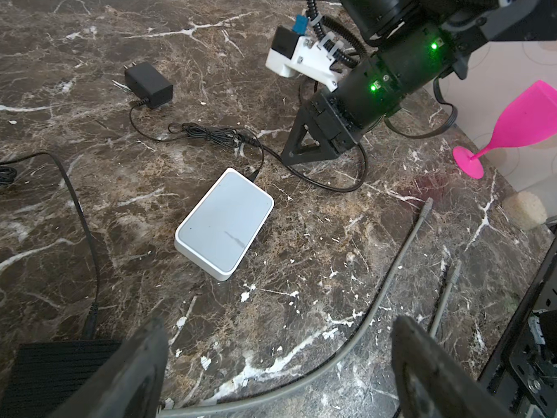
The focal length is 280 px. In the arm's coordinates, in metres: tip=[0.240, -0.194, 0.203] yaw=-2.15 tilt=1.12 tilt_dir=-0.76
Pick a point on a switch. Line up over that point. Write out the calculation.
Switch: at (226, 223)
Going straight down, the gripper lands at: (200, 368)
Offset right in the picture ≈ 0.005 m
Offset up in the picture ≈ 0.119 m
Picture right, in the arm's axes = (cos(yaw), sin(yaw)) = (cos(-2.15), sin(-2.15)) = (-0.547, -0.837)
Picture up, in the arm's axes = (-sin(yaw), cos(yaw)) = (0.837, -0.547)
Move = offset right × picture right + offset up × picture up = 0.005 × (-0.547, -0.837) + 0.119 × (0.837, -0.547) = (0.097, -0.069) m
Goal = tip + move = (0.240, -0.194) + (0.097, -0.069) = (0.337, -0.263) m
Distance to move = √(0.097² + (-0.069)²) = 0.119 m
Lined up before moving (within 0.02 m)? 0.119 ≥ 0.02, so no
